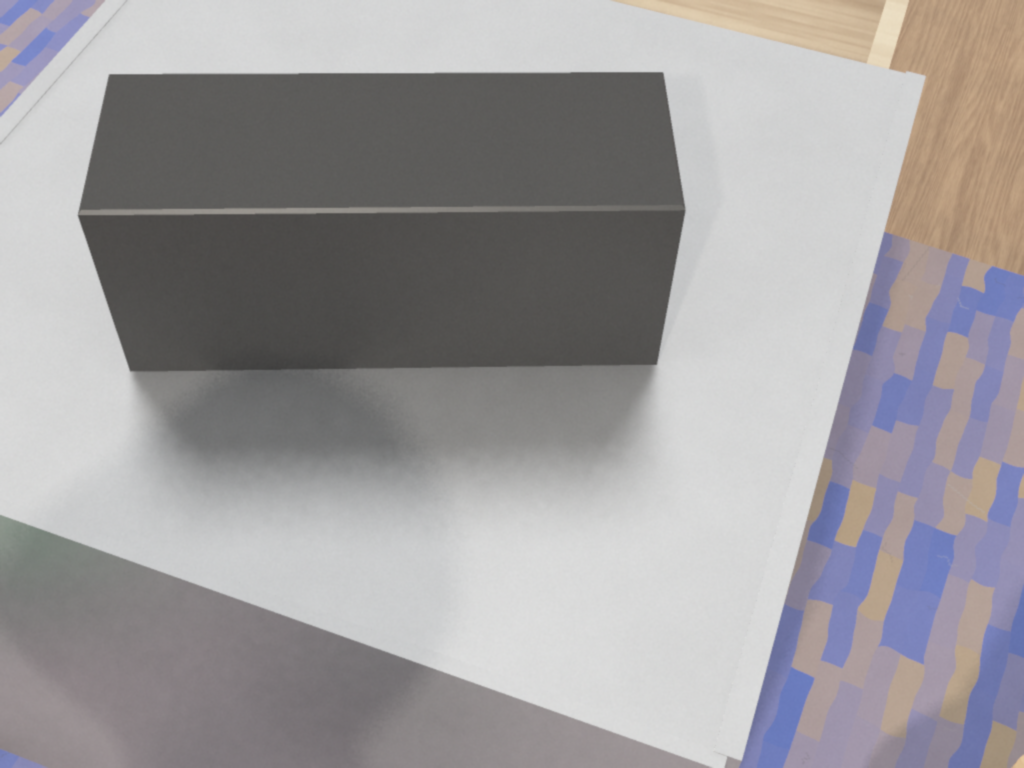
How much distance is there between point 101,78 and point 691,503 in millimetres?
234

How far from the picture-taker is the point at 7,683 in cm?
43.2

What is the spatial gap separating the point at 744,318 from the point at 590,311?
0.177ft

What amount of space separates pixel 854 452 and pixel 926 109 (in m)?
1.386

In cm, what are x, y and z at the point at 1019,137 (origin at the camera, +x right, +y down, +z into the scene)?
(69.7, -33.9, 181.9)

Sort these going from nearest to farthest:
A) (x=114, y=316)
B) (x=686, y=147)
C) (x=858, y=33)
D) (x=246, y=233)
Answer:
(x=246, y=233), (x=114, y=316), (x=686, y=147), (x=858, y=33)

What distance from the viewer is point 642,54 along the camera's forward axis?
0.433 metres

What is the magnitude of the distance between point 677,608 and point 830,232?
0.134 metres

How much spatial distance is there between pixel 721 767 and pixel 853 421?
34.3 centimetres

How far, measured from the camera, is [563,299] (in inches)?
13.06

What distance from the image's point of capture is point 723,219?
15.32 inches

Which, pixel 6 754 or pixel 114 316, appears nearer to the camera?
pixel 114 316

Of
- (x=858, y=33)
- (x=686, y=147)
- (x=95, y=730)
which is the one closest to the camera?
(x=686, y=147)

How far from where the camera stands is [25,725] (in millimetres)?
465

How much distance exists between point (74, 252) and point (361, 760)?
16.4 cm

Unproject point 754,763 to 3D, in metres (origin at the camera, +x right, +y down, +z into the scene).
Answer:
(0.093, 0.146, 0.508)

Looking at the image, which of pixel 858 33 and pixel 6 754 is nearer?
pixel 6 754

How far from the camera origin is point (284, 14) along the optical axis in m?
0.441

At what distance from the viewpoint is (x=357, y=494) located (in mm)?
329

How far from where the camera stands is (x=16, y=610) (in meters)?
0.373

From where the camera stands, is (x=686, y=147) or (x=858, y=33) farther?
(x=858, y=33)

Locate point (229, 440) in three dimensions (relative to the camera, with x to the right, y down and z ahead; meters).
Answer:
(-0.072, 0.014, 0.337)

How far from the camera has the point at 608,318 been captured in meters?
0.338
